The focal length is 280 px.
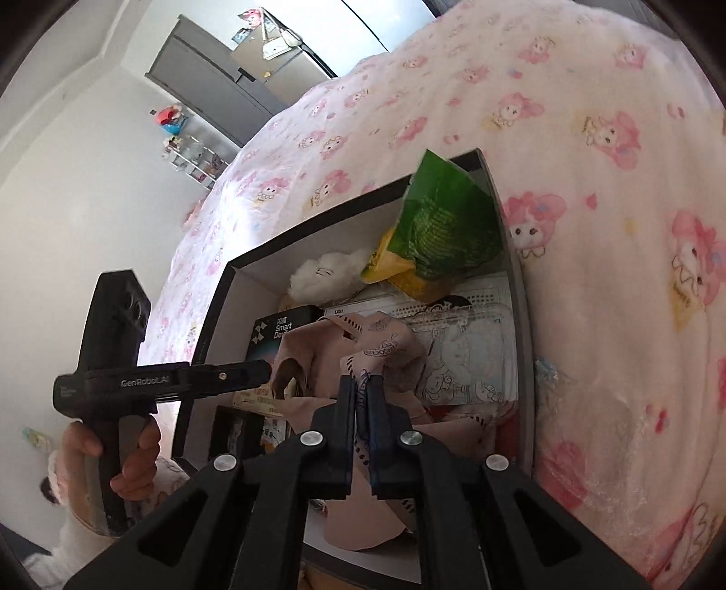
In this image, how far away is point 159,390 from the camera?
127 millimetres

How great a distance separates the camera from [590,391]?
12.2 centimetres

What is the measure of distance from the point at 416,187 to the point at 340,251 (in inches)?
4.98

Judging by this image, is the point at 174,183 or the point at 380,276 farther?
the point at 174,183

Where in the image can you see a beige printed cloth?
(359, 359)

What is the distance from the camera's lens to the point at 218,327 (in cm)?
29.0

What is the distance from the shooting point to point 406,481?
0.063 meters

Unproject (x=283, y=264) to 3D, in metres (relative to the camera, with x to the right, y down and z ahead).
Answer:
(-0.082, -0.050, 0.293)

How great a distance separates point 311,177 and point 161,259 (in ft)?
6.980

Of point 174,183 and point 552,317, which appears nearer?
point 552,317

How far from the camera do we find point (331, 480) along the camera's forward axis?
6.4 cm

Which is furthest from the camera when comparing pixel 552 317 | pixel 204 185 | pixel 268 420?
pixel 204 185

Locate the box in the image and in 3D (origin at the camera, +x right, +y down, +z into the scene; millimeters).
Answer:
(282, 236), at (-73, -69, 251)

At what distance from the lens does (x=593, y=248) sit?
0.151 m

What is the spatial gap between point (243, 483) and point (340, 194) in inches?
16.05

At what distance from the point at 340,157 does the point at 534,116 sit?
1.148 ft

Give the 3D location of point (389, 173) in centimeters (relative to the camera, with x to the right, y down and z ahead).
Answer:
(4.1, -18.8, 35.2)

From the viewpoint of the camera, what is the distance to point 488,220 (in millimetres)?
158

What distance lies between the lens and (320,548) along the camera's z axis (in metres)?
0.106

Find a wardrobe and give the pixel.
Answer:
(218, 73)
